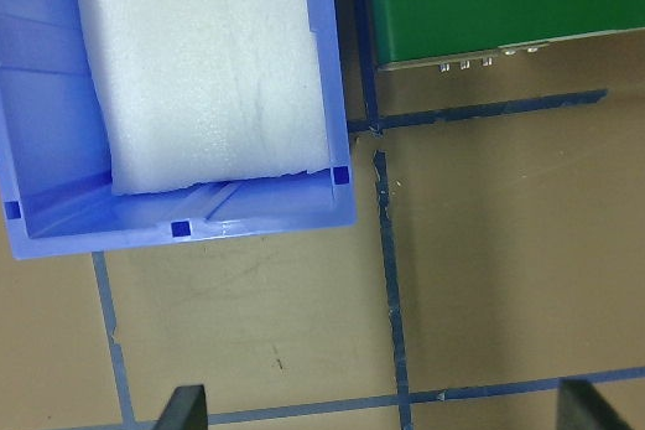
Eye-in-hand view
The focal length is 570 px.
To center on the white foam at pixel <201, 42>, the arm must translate left.
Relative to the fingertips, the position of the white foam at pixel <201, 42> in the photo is higher.
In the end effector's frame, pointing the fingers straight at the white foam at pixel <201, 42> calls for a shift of 4.2 inches to the left and 5.2 inches up.
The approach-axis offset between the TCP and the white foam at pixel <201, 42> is 10.0 inches.
